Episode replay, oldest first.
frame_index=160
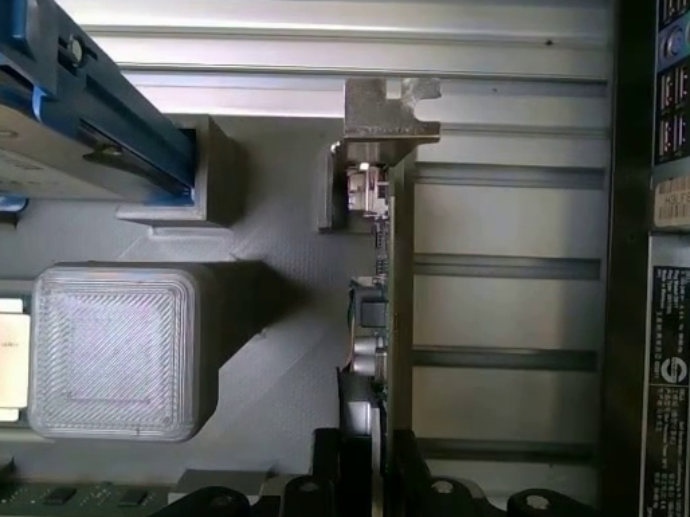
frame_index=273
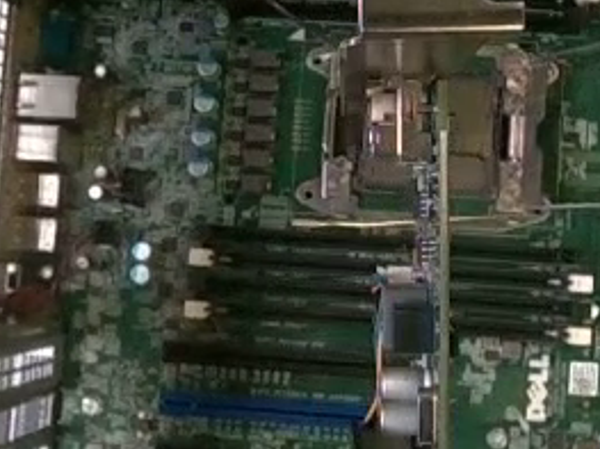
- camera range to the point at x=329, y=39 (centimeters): 37
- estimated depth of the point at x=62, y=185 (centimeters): 37
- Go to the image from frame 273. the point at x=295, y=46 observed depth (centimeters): 37
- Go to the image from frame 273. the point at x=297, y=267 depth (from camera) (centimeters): 37
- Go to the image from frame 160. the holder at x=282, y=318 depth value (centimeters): 22
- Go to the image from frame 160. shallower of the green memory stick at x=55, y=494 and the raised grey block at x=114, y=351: raised grey block
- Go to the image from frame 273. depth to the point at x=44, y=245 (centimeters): 37
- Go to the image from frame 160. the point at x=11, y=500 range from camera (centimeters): 20
